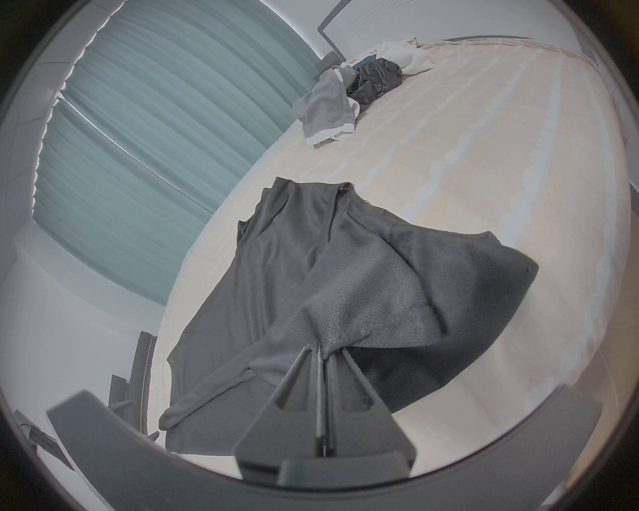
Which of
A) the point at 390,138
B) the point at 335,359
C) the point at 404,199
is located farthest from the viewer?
the point at 390,138

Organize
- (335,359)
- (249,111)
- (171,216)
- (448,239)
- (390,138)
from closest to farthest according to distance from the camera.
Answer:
(335,359)
(448,239)
(390,138)
(249,111)
(171,216)

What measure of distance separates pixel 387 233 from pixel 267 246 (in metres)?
0.192

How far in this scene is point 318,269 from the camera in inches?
5.80

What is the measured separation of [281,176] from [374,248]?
39.7cm

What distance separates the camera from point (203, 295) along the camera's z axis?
39.2 centimetres

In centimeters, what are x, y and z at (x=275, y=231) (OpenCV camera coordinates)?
(-7.1, -3.9, 27.0)

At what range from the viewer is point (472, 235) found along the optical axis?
3.52 inches

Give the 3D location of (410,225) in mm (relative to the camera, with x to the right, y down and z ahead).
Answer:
(65, -22, 113)

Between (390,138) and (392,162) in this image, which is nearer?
(392,162)

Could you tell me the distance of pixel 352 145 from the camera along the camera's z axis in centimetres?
26.3

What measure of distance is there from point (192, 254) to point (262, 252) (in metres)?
1.002

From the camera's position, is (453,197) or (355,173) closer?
(453,197)

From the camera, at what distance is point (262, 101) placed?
1087 mm

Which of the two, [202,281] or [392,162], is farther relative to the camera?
[202,281]

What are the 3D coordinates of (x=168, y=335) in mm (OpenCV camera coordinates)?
(-609, 324, 519)

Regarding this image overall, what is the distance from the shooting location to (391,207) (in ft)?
0.489

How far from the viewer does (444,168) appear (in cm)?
12.7

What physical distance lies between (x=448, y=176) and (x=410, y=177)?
1.52 inches

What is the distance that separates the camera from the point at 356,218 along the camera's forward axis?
15.7 cm

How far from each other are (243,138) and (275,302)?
156.7 centimetres

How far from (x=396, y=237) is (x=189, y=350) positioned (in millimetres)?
438

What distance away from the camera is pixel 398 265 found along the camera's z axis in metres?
0.103
